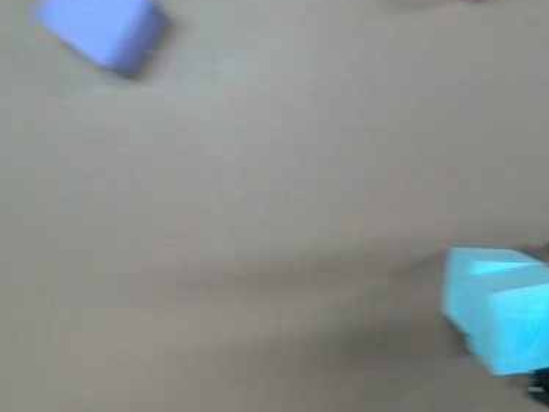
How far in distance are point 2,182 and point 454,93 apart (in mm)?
379

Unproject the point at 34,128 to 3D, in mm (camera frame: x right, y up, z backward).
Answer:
(-192, 61, -473)

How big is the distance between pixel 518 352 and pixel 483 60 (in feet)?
0.80

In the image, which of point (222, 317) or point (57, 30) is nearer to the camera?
point (57, 30)

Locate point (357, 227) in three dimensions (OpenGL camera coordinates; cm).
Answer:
(7.2, -2.0, -48.9)

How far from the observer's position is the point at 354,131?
480mm

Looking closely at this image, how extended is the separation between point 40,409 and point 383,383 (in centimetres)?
31.1

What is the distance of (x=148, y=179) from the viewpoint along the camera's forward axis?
1.573 ft

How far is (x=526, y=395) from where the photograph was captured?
1.673 feet

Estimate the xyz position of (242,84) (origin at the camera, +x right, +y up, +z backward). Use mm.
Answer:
(-25, 97, -474)

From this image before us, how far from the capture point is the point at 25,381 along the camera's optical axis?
49.5 cm

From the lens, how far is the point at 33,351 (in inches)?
19.38

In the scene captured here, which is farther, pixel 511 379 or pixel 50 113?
pixel 511 379

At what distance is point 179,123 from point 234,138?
0.148 feet

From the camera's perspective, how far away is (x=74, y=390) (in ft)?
1.63

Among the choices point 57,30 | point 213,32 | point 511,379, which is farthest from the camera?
point 511,379

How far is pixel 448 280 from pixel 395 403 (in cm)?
12.6

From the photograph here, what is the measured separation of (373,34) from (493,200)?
17.3 centimetres

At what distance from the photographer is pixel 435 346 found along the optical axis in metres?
0.50

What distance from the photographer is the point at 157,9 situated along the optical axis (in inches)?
17.36

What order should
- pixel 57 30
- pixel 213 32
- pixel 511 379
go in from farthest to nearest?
1. pixel 511 379
2. pixel 213 32
3. pixel 57 30

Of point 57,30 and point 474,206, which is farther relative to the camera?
point 474,206

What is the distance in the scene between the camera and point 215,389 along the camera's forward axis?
50.1 centimetres
